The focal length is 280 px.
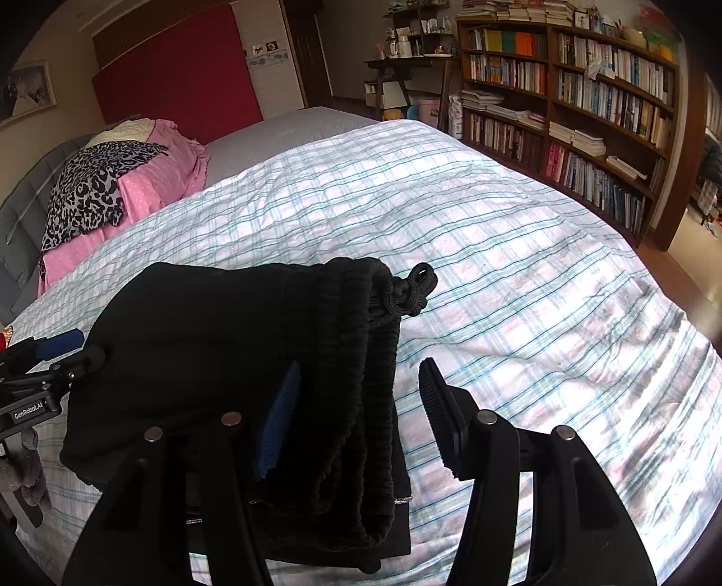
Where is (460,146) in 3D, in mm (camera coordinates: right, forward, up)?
(159, 370, 234)

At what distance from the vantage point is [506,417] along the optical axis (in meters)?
0.135

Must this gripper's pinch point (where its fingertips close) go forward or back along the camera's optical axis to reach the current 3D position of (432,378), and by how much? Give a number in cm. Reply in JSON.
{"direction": "back", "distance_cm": 3.4}

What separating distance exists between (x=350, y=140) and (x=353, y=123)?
109.5 cm

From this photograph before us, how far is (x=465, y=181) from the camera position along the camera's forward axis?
307 millimetres

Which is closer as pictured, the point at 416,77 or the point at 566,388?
the point at 566,388

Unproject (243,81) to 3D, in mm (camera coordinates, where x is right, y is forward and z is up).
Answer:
(-1241, 2159, 2330)

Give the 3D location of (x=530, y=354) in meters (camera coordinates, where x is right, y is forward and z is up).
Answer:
(0.113, 0.155, -0.039)

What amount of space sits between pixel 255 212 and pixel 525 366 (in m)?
0.350

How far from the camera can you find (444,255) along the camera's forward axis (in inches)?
9.13

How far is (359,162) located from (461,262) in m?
0.239

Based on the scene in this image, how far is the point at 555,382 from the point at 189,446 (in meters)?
0.188

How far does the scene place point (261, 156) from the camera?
1.162 meters

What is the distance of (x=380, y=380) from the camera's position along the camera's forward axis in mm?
114

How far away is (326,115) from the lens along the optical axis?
160.8 centimetres

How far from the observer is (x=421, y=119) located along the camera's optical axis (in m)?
2.193

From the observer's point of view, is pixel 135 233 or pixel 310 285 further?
pixel 135 233

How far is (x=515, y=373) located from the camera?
151mm

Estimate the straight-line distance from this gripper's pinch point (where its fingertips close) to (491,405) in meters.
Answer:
0.084

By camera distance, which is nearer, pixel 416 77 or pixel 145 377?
pixel 145 377

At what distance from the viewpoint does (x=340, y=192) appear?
340 mm

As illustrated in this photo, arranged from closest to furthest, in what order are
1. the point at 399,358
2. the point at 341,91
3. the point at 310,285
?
the point at 310,285, the point at 399,358, the point at 341,91

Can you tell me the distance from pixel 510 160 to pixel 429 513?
215.7 cm

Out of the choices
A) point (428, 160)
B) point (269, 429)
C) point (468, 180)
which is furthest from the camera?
point (428, 160)

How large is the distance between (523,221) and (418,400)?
21.0 cm

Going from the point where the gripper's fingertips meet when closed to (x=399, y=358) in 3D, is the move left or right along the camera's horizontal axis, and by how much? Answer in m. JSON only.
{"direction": "right", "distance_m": 0.026}

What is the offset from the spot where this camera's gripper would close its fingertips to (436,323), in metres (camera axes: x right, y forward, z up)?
(0.054, 0.060, 0.017)
